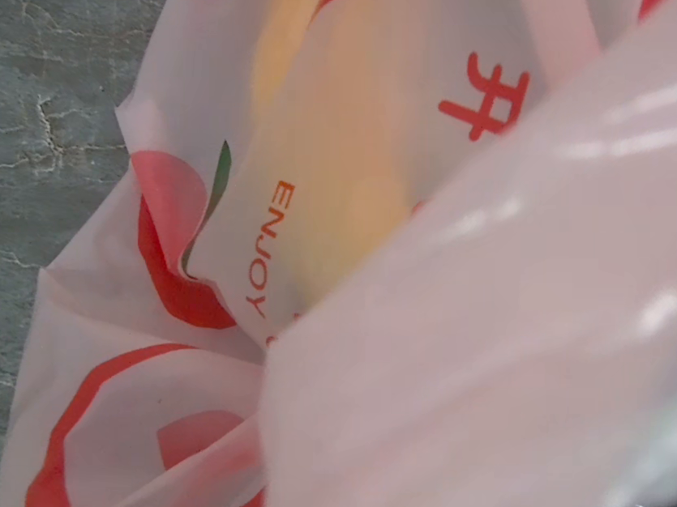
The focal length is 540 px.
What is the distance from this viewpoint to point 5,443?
15.3cm

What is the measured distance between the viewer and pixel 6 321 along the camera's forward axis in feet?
0.520

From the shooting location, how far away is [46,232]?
16.5 centimetres

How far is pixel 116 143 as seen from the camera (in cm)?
17.4
